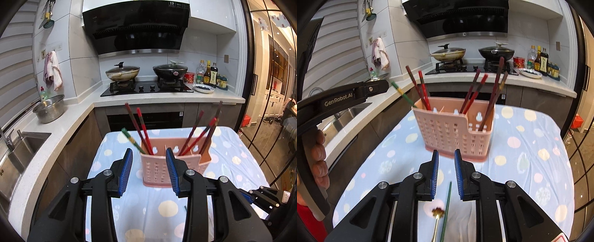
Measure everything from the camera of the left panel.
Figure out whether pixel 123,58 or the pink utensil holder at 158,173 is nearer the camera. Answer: the pink utensil holder at 158,173
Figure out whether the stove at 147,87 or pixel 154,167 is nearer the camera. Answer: pixel 154,167
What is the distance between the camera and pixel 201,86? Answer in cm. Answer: 95.3 cm
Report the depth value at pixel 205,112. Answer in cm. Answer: 85.6 cm
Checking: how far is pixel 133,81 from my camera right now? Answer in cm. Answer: 111.1 cm
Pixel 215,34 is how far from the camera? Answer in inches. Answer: 36.9 in
